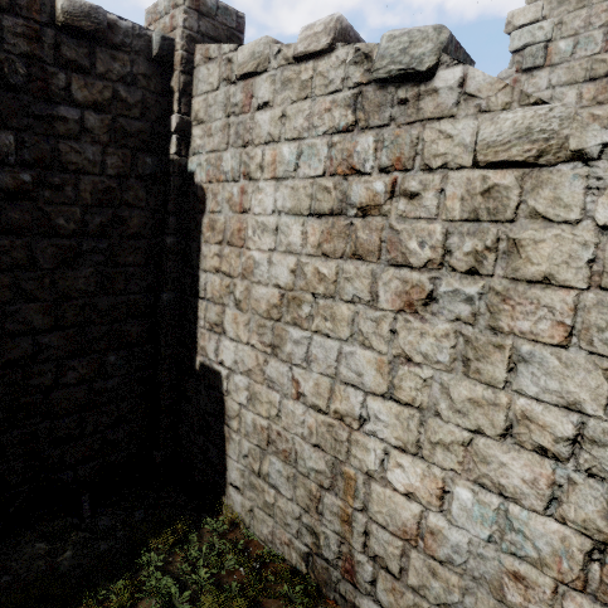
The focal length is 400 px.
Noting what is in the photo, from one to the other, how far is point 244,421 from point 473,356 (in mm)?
3557

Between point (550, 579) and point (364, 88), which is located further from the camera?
point (364, 88)

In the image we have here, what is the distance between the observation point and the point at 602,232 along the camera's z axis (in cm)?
317

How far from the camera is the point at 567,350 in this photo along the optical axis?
3363 mm

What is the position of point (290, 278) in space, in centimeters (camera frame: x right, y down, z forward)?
(-19, -34, 526)

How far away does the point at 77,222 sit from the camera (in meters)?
5.87

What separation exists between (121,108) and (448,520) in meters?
6.97

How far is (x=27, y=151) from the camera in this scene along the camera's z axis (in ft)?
17.2

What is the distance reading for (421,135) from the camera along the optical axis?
3997mm

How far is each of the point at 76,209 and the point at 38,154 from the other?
2.87ft

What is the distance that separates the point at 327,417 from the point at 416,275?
2041 mm

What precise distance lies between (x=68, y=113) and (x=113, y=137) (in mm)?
686

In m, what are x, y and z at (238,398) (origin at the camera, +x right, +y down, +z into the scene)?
(-1.01, 1.43, 6.12)

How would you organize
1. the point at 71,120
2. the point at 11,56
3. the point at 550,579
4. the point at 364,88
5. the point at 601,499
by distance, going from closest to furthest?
the point at 601,499, the point at 550,579, the point at 364,88, the point at 11,56, the point at 71,120

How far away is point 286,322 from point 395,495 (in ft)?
7.69

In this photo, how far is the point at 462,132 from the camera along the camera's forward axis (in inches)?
148

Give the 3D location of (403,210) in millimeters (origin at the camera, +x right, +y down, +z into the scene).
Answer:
(1001, -957, 4164)

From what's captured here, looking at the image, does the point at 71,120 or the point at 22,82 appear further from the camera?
the point at 71,120

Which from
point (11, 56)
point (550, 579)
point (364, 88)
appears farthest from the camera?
point (11, 56)

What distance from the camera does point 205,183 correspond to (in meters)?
6.40

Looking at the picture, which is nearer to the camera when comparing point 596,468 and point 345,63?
point 596,468

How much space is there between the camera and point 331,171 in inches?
186

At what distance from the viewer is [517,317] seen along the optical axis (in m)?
3.57
